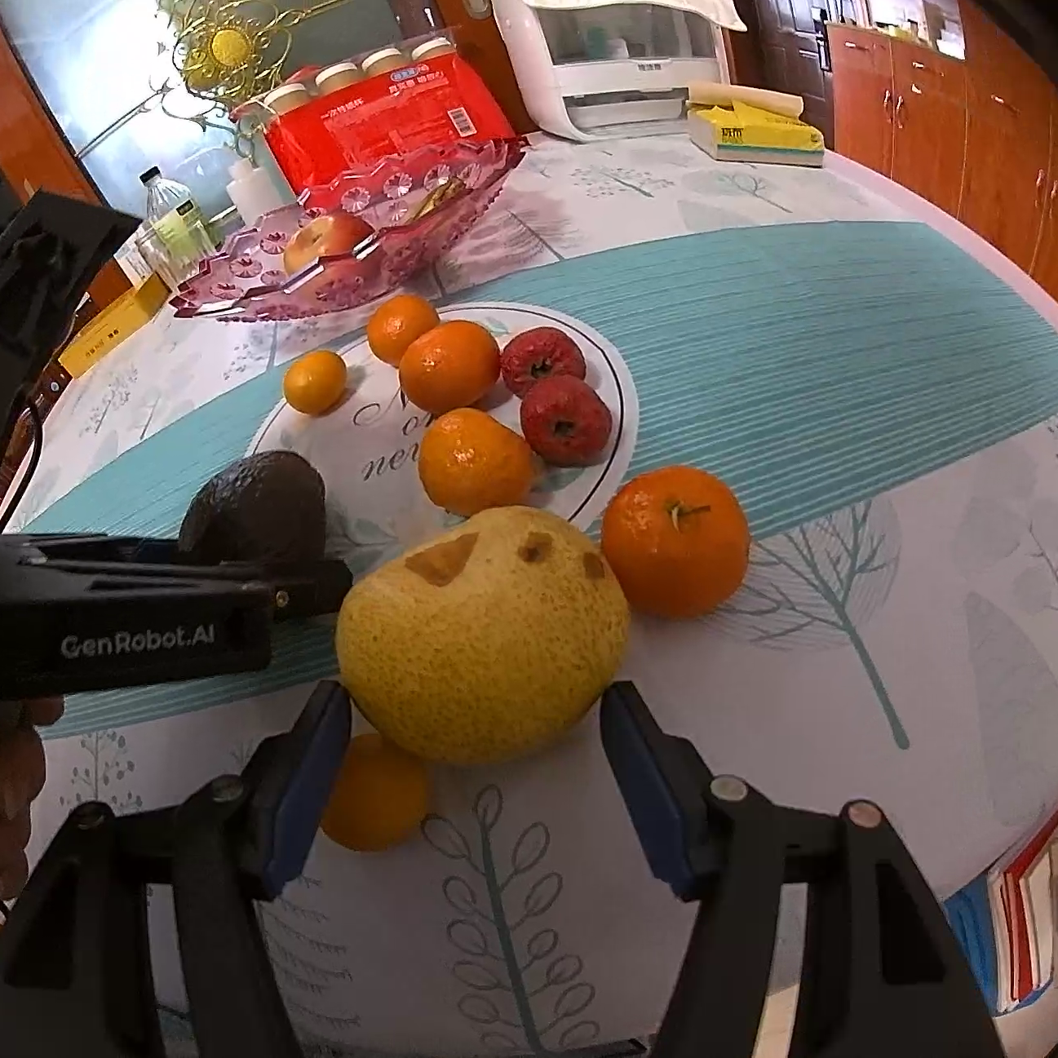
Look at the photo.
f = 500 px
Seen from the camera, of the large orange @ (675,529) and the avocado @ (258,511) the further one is the avocado.
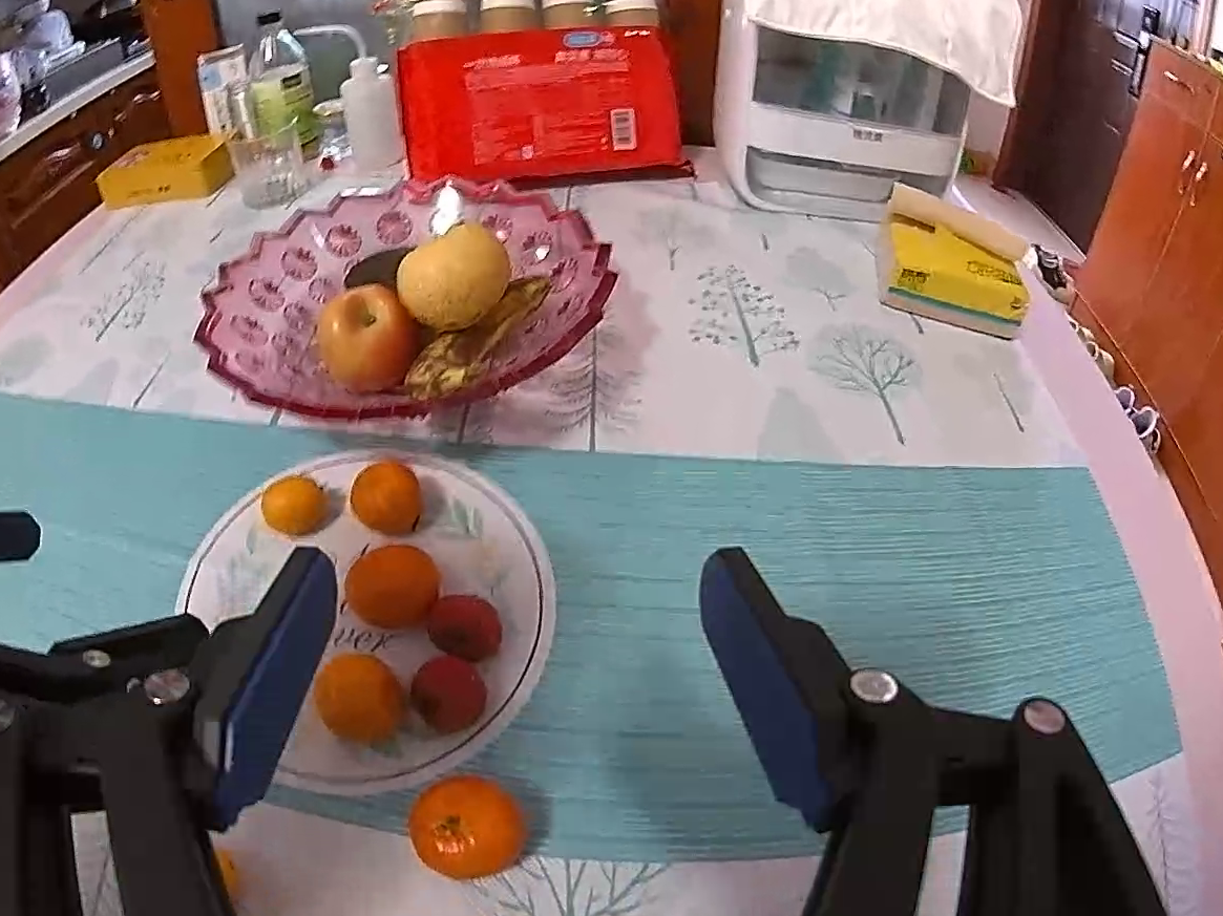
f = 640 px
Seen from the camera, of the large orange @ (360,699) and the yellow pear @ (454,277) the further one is the yellow pear.
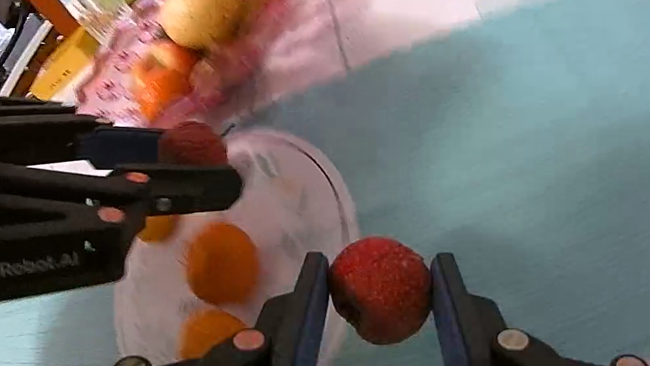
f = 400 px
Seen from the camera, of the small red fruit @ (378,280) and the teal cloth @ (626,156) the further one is the teal cloth.
